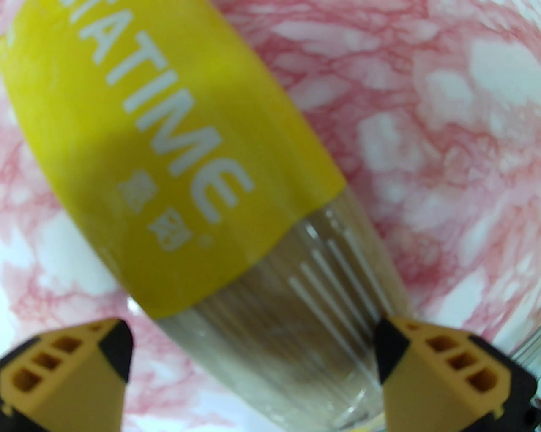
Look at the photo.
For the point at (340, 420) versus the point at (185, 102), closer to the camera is the point at (185, 102).
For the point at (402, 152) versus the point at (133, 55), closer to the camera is the point at (133, 55).
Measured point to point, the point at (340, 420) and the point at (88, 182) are 139 millimeters apart.
